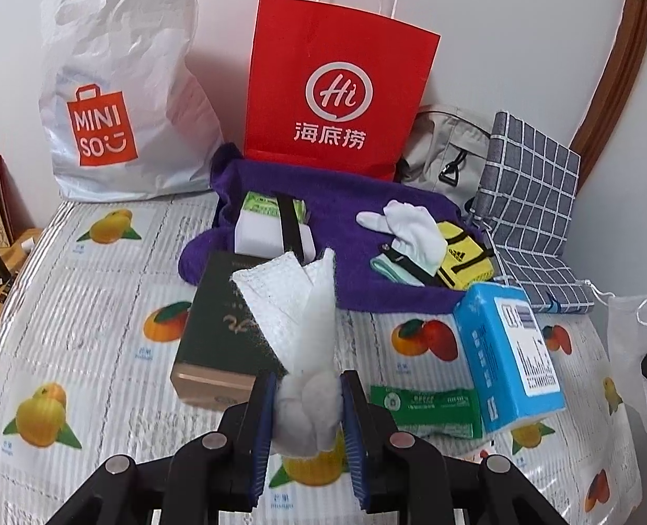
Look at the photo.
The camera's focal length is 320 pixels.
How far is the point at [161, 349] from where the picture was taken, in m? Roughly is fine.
around 0.26 meters

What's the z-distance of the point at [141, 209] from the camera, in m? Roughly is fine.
around 0.37 meters

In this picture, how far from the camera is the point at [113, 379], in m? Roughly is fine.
around 0.22 meters

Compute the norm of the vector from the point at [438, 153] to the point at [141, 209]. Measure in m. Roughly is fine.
around 0.44 meters

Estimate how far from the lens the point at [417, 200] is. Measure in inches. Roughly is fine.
around 19 inches

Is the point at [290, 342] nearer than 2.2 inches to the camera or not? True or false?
false

